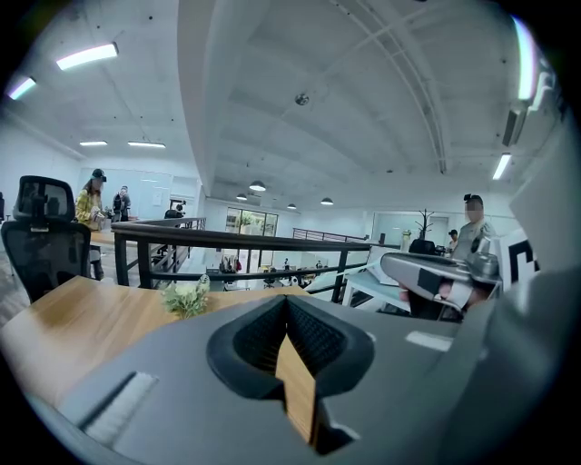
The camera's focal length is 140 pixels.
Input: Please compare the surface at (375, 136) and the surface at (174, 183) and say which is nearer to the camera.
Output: the surface at (375, 136)
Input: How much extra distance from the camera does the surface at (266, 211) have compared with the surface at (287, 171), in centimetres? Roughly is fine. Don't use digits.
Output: ninety-five centimetres
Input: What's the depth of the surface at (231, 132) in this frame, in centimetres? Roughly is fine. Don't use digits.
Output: three hundred forty-two centimetres
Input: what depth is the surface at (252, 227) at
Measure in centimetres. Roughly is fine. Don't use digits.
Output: six hundred fifty-one centimetres
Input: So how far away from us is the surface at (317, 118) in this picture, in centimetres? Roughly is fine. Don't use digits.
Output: two hundred seventy-five centimetres
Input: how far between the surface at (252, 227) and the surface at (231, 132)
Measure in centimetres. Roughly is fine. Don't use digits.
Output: four hundred eighteen centimetres
